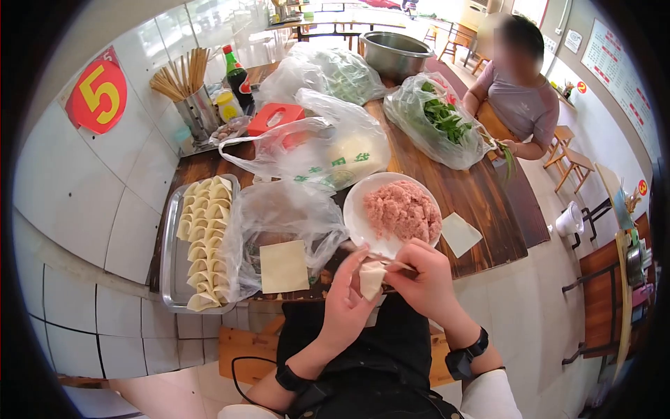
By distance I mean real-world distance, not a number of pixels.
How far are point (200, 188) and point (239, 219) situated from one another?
183 millimetres

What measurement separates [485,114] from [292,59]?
876mm

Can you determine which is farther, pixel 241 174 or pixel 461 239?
pixel 241 174

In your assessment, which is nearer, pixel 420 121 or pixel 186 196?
pixel 186 196

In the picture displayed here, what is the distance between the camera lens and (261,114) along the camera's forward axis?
49.1 centimetres

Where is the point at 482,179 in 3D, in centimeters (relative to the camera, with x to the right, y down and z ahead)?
(40.3, -9.4, 50.1)

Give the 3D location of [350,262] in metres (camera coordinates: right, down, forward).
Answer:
(0.015, 0.068, 0.287)

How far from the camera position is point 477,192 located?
476mm

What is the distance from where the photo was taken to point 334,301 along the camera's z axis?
0.891 ft

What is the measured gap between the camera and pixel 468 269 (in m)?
0.385

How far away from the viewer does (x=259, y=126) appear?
463 millimetres

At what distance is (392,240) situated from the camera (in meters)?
0.410

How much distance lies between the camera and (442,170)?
0.504 m

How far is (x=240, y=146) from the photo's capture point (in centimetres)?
52.3

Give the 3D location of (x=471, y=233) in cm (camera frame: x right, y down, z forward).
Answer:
(29.6, 4.7, 41.7)

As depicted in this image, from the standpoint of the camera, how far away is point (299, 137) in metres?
0.484

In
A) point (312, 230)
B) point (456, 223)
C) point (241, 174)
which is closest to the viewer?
point (312, 230)

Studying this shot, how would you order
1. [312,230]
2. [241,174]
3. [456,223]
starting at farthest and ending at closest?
1. [241,174]
2. [456,223]
3. [312,230]

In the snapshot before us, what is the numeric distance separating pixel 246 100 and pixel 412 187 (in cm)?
61.3

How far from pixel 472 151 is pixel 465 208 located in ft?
0.598

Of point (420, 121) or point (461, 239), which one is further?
point (420, 121)

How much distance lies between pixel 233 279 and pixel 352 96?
0.564 metres

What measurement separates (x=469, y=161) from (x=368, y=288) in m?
0.435
